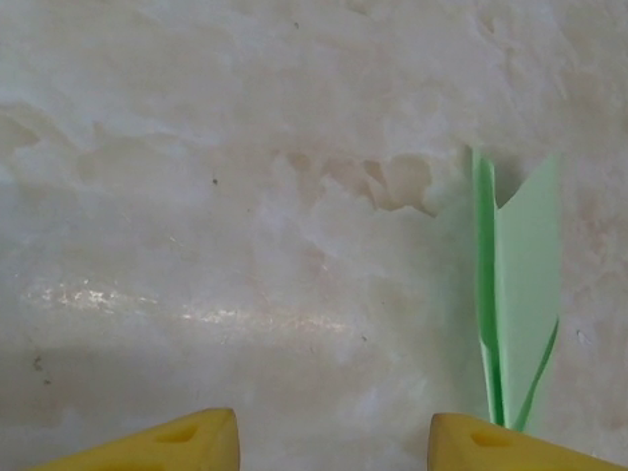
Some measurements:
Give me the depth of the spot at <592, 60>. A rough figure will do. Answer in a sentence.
The spot at <592, 60> is at a depth of 33 cm.
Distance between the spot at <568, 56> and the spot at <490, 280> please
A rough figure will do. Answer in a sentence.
Going straight from the spot at <568, 56> to the spot at <490, 280> covers 16 cm.
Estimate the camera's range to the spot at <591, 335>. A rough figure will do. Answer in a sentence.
From where the picture was taken, the spot at <591, 335> is about 31 cm away.
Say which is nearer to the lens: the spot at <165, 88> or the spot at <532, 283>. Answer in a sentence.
In this photo, of the spot at <165, 88> and the spot at <532, 283>, the one closer to the camera is the spot at <165, 88>.
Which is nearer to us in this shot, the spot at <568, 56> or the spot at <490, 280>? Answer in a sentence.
When the spot at <568, 56> and the spot at <490, 280> are compared by distance to the camera, the closer is the spot at <490, 280>.
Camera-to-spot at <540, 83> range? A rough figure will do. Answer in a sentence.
The estimated depth of the spot at <540, 83> from the camera is 30 cm.
